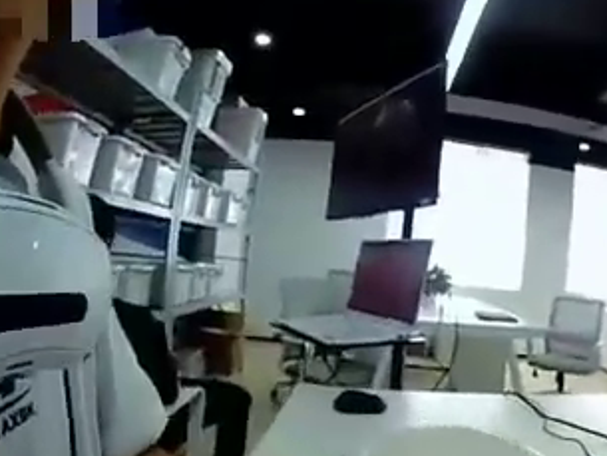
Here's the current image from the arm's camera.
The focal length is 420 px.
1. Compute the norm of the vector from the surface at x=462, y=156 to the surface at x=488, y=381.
10.2 ft
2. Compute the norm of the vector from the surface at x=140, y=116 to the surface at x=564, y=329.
10.9 ft
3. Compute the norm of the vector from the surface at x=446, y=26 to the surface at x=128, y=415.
11.2 ft
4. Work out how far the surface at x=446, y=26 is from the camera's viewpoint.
9.8 ft
